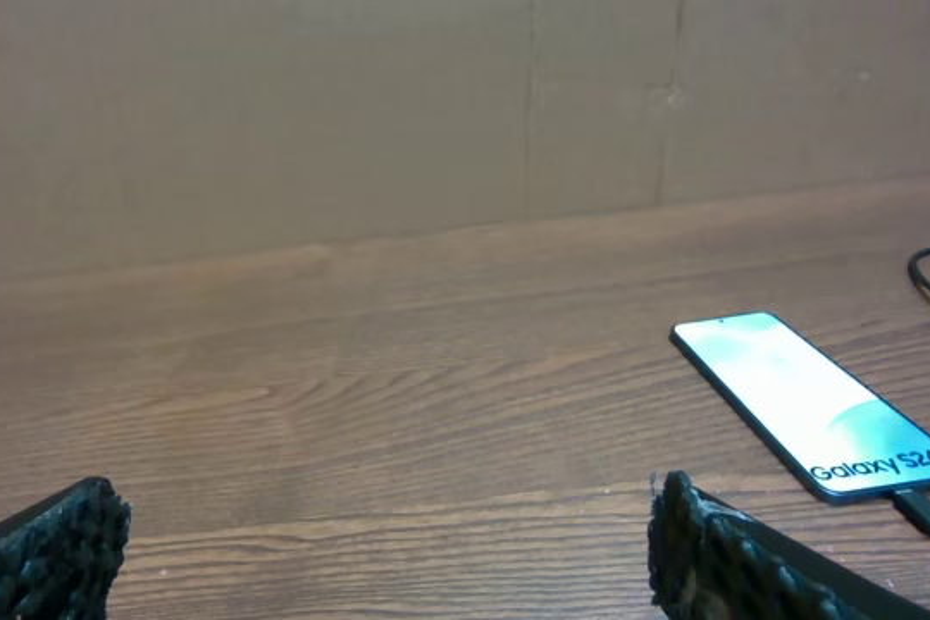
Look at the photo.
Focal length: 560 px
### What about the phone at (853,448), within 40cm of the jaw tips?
yes

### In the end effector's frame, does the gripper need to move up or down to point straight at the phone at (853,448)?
down

